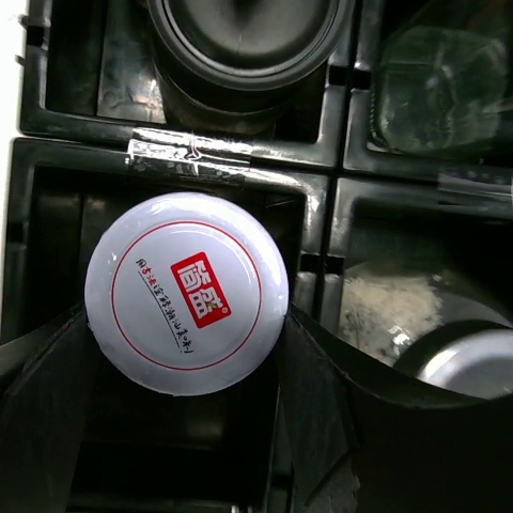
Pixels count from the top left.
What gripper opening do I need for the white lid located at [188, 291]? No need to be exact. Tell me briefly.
About 6 cm.
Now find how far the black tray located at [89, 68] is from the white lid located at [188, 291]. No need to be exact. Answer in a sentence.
I'd say 14 cm.
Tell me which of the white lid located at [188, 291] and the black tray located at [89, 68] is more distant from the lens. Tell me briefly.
The black tray.
